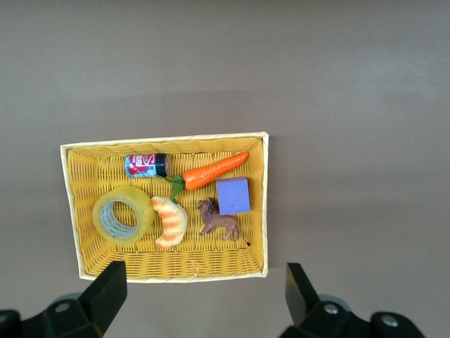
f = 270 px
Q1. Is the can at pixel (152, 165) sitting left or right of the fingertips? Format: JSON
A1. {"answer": "left"}

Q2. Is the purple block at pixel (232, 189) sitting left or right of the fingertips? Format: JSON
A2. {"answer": "right"}

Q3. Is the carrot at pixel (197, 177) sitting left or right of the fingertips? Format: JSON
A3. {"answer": "left"}

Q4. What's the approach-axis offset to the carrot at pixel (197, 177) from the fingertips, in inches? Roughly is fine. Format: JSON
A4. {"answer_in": 15}

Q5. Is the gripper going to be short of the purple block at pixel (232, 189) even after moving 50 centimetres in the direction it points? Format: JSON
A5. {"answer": false}

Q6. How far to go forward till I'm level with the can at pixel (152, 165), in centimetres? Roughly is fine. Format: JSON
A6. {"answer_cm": 37}

